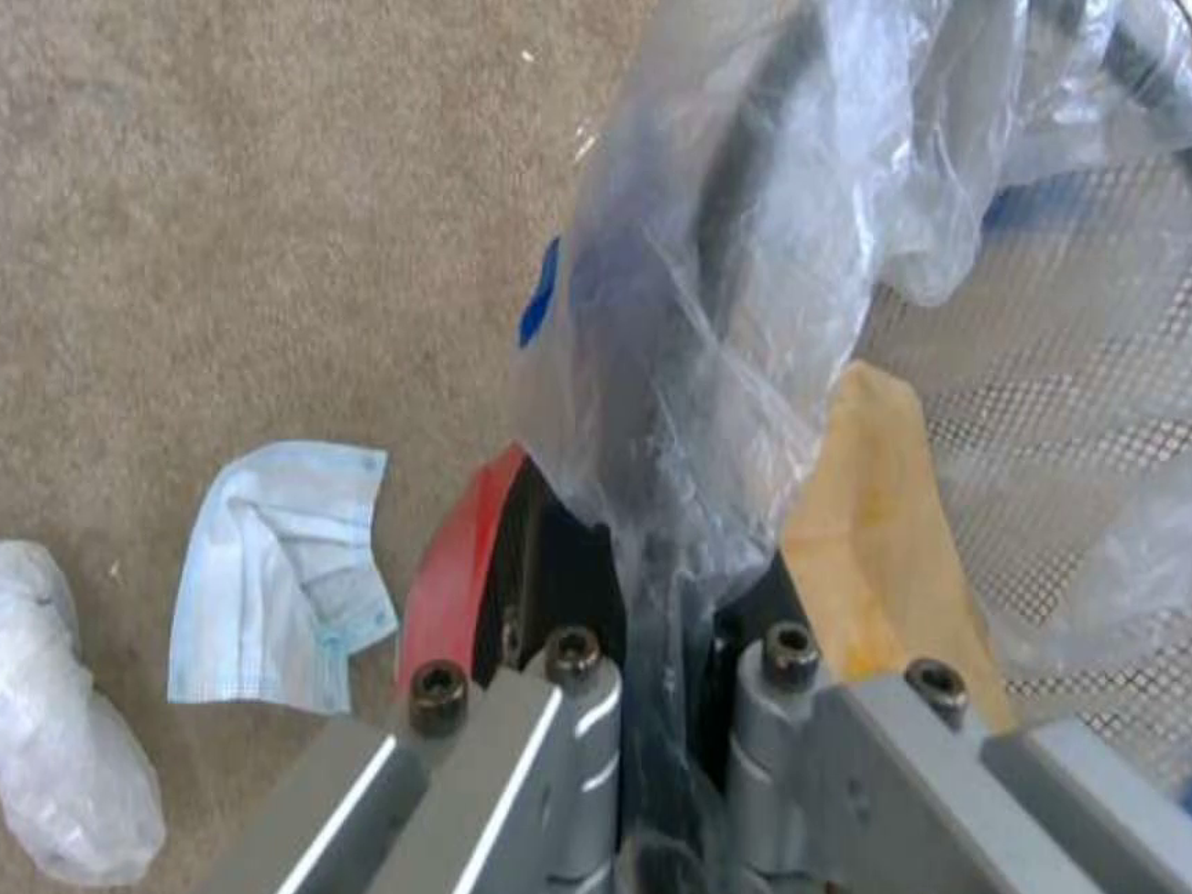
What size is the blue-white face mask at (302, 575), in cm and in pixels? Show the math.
Real size ≈ 10.2 cm
Opposite edges: (184, 567), (382, 582)
Size in pixels = √((382 − 184)² + (582 − 567)²) = 199 px
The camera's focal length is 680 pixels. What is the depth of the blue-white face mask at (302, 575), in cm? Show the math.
Depth = focal length × real size ÷ size in pixels = 680 × 10.2 ÷ 199 = 34.9 cm
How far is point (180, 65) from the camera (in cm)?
38.6
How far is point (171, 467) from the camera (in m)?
0.363
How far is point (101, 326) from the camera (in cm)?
36.0
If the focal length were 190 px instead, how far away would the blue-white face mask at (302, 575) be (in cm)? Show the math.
Depth = focal length × real size ÷ size in pixels = 190 × 10.2 ÷ 199 = 9.7 cm
